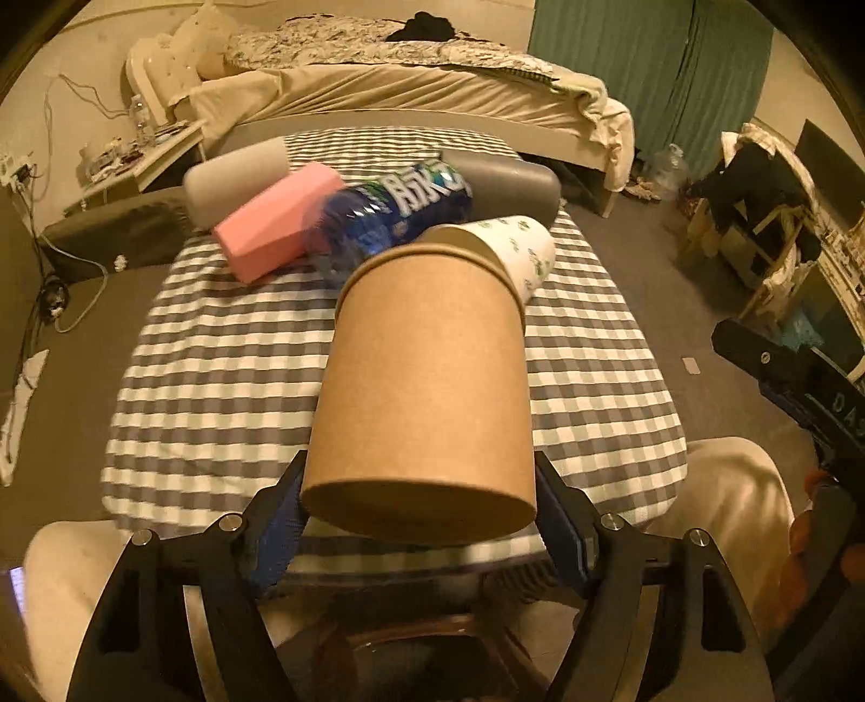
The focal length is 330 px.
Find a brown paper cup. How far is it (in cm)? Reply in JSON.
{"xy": [427, 389], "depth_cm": 8.3}
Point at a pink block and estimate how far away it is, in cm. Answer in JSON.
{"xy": [275, 223], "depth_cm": 19.4}
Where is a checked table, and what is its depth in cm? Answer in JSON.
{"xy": [217, 389], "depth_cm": 17.2}
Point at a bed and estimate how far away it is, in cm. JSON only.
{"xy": [410, 90], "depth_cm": 89.1}
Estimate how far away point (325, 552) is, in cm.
13.3
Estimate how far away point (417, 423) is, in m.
0.08
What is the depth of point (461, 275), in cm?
10.8
